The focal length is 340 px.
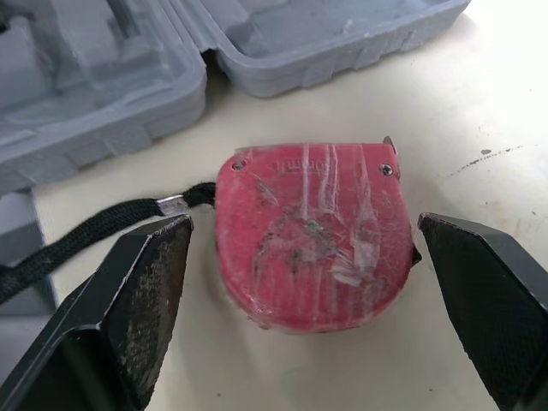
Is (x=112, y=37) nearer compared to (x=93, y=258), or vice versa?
(x=93, y=258)

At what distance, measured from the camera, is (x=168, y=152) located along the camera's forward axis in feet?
0.402

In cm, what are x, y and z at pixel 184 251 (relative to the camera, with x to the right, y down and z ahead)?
(-2.6, 1.3, 9.9)

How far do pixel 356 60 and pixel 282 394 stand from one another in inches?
4.93

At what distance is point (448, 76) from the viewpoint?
14.8cm

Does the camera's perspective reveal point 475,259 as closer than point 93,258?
Yes

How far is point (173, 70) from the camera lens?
128 mm

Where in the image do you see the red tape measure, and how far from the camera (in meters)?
[312, 235], 0.088 meters

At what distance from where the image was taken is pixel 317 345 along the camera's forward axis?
0.095 metres

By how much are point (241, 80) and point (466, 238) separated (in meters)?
0.092

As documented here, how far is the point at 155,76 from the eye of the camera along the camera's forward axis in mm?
133

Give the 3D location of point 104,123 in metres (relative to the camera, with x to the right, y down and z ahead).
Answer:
(-0.053, -0.026, 0.104)

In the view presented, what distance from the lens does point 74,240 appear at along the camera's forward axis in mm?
105

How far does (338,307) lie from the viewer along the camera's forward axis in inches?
3.17

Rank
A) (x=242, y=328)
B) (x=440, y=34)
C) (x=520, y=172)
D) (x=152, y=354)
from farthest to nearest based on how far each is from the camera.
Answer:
1. (x=440, y=34)
2. (x=520, y=172)
3. (x=242, y=328)
4. (x=152, y=354)

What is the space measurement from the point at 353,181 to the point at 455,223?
0.093ft

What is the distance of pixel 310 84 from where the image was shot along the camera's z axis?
0.137m

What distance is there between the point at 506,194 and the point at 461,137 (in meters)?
0.027
